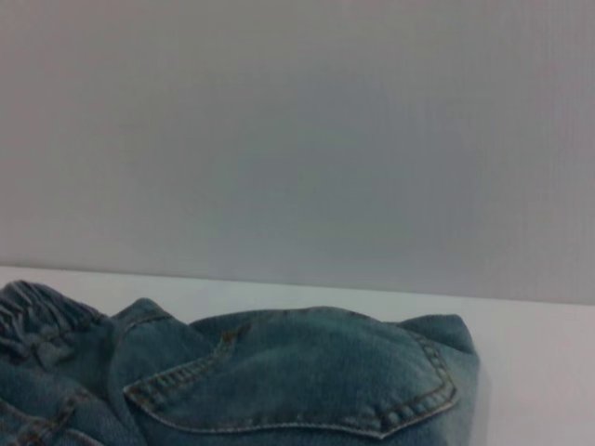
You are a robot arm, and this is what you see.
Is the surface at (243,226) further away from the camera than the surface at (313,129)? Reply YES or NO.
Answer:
YES
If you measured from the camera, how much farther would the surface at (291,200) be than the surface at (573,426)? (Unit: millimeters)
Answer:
106 mm
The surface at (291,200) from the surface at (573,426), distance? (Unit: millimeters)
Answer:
196 mm
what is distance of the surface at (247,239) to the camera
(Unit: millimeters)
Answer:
391 mm
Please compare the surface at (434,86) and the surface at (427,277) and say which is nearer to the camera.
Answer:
the surface at (434,86)
